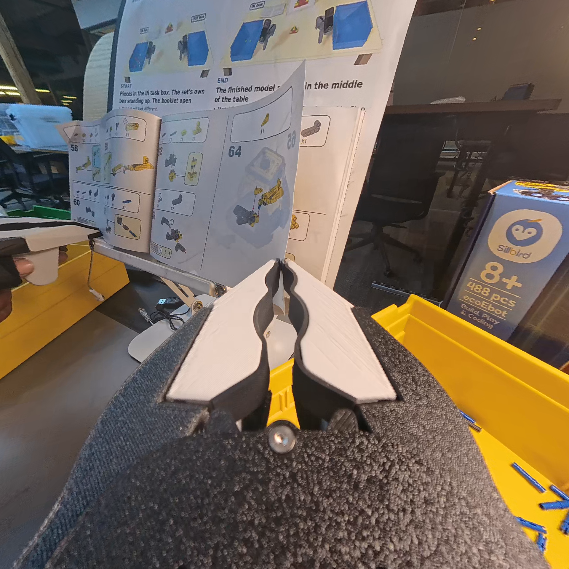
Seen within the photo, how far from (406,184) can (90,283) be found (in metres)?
1.88

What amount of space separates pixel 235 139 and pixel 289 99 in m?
0.05

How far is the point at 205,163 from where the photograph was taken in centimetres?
19.2

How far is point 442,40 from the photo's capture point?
241.3cm

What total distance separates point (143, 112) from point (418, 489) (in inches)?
11.71

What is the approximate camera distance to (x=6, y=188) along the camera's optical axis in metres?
3.00

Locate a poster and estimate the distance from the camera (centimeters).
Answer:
[277,46], 16.8 centimeters

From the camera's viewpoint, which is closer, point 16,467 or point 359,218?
point 16,467

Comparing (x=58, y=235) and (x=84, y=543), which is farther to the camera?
(x=58, y=235)

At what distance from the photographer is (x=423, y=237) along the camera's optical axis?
2.31 m

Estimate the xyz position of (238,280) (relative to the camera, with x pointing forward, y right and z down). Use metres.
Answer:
(0.178, -0.034, -0.003)

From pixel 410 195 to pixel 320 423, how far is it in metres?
1.89

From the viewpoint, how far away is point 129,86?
0.786 feet

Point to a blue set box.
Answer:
(508, 261)

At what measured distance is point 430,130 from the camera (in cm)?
126.0

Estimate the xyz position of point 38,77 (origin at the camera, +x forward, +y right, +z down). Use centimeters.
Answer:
(418.5, -430.9, -362.8)

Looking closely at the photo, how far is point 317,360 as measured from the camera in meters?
0.07

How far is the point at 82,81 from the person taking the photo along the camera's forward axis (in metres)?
4.48

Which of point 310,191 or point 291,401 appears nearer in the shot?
point 310,191
